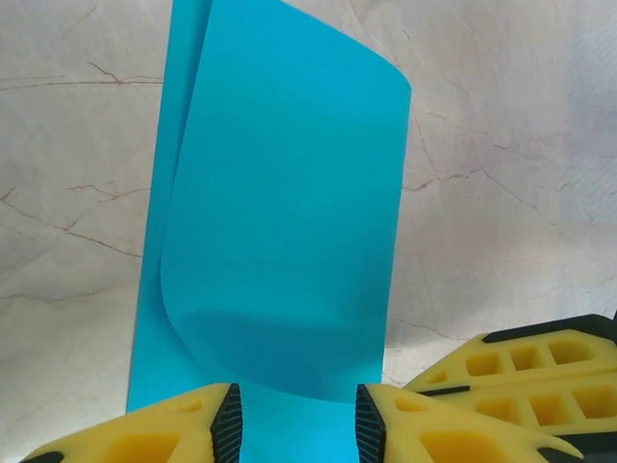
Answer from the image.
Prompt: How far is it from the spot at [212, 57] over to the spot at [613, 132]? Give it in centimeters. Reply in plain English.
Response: The segment joining the spot at [212, 57] and the spot at [613, 132] has a length of 31.7 cm.

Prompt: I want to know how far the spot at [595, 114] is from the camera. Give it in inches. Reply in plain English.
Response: The estimated depth of the spot at [595, 114] from the camera is 11.8 in.

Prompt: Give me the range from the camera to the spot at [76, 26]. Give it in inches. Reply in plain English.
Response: The spot at [76, 26] has a depth from the camera of 4.0 in.

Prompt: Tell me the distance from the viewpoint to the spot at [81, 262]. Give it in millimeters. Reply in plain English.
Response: From the lens, the spot at [81, 262] is about 105 mm away.

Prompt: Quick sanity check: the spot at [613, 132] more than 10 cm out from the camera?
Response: Yes.

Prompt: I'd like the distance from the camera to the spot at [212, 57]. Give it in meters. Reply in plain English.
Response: The depth of the spot at [212, 57] is 0.125 m.

